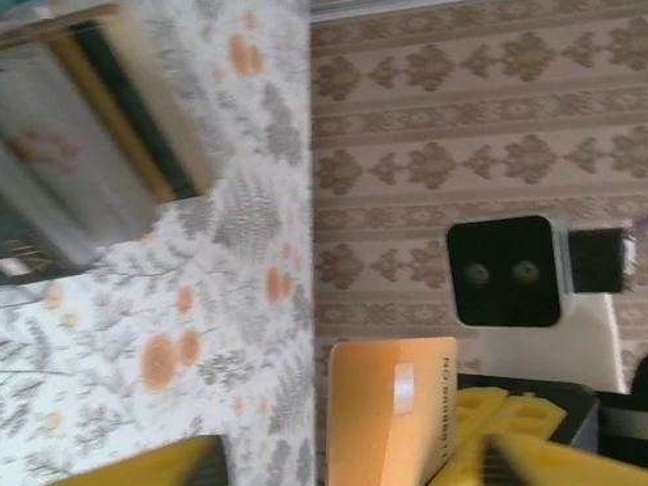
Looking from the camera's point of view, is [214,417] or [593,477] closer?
[593,477]

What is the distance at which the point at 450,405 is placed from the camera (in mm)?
119

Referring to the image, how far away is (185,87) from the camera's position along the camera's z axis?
0.417 meters

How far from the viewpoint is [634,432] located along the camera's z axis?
0.513ft

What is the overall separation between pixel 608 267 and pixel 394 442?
11.3 cm

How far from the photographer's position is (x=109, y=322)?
0.321 m

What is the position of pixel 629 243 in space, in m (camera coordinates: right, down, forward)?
(0.106, 0.000, 0.172)

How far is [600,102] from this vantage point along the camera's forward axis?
67.1 centimetres

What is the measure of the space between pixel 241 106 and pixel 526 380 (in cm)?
41.9

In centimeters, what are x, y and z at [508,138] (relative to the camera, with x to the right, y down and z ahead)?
(25.6, -14.5, 70.4)

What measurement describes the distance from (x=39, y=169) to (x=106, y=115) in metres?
0.033

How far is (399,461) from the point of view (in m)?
0.103

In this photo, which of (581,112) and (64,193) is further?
(581,112)

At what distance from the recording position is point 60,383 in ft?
0.926

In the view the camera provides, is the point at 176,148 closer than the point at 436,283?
Yes

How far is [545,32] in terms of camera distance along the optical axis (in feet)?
2.288

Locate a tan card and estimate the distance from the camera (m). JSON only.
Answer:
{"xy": [382, 427], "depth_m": 0.099}

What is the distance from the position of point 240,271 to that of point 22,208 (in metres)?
0.300
